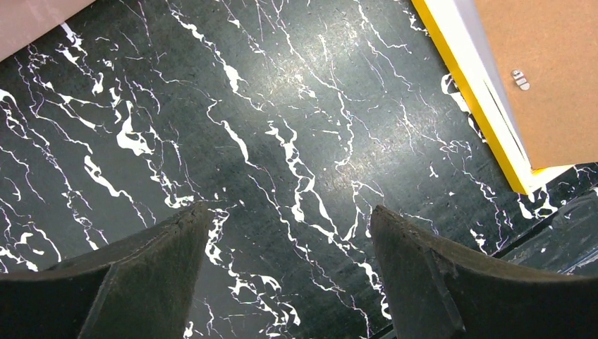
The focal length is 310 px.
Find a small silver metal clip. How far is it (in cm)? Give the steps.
Position in the image: (517, 75)
Endpoints: (514, 70), (526, 89)
Apparent size = sqrt((526 - 514)^2 + (89 - 70)^2) = 22 px
Real size: about 2.3 cm
Distance from the camera = focal length * real size / apparent size = 310 * 2.3 / 22 = 32.4 cm
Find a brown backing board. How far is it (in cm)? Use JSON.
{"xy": [541, 31], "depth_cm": 26.8}
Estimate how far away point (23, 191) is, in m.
0.320
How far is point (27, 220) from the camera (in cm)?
32.5
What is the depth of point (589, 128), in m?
0.278
